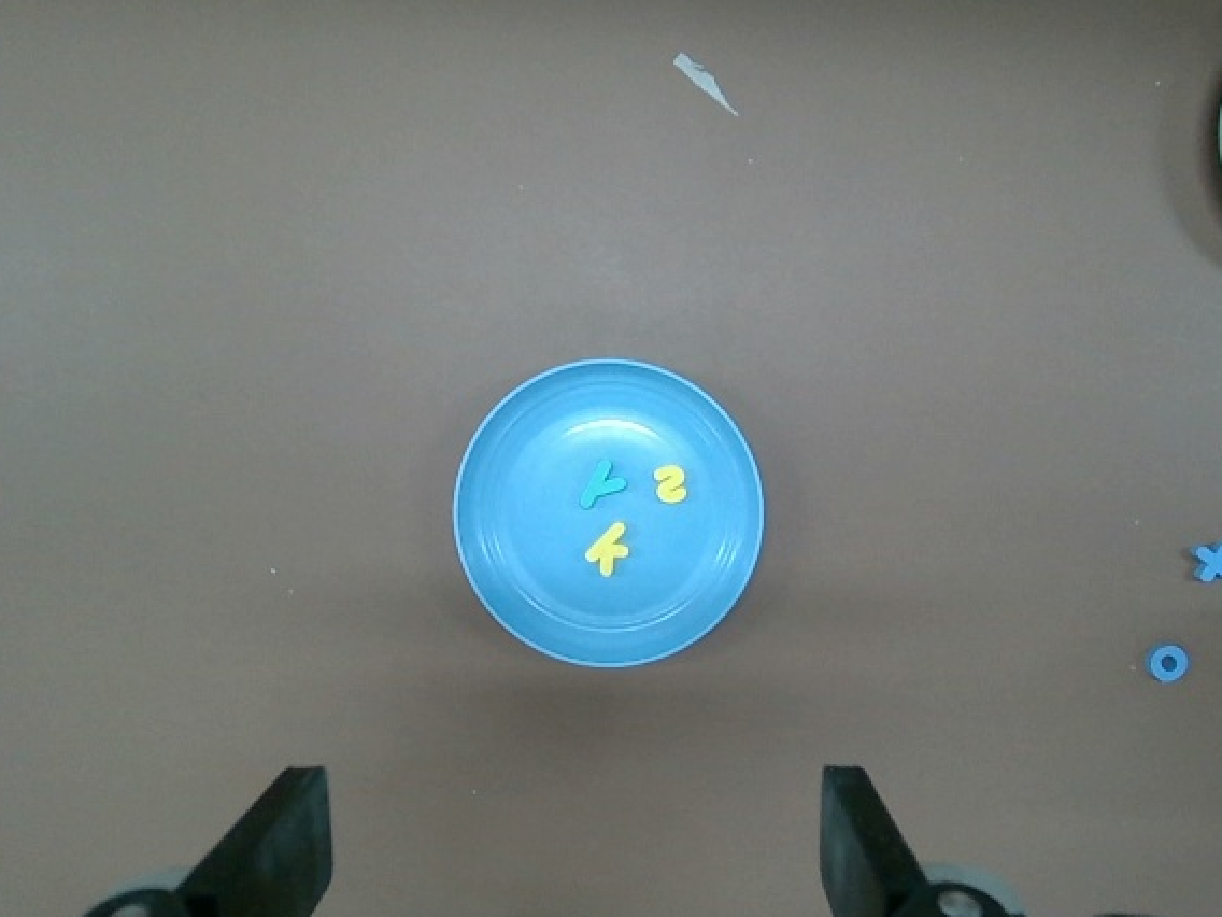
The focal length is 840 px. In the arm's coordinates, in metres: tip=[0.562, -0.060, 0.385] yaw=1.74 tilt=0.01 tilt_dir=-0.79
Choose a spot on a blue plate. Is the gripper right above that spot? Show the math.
Blue plate: pixel (607, 509)
Spot straight below the gripper: (621, 509)
Gap right in the picture ≈ -0.009 m
Gap up in the picture ≈ 0.001 m
Picture right, in the arm's axes = (cos(yaw), sin(yaw)) = (cos(1.74), sin(1.74)) = (-0.168, 0.986)
Picture up, in the arm's axes = (-sin(yaw), cos(yaw)) = (-0.986, -0.168)
Move = gap right × picture right + gap up × picture up = -0.009 × (-0.168, 0.986) + 0.001 × (-0.986, -0.168) = (0.001, -0.009) m
New position = tip + move = (0.562, -0.060) + (0.001, -0.009) = (0.563, -0.069) m
Distance to move = √(0.001² + (-0.009)²) = 0.009 m
Lined up (within 0.02 m)? 0.009 < 0.02, so yes
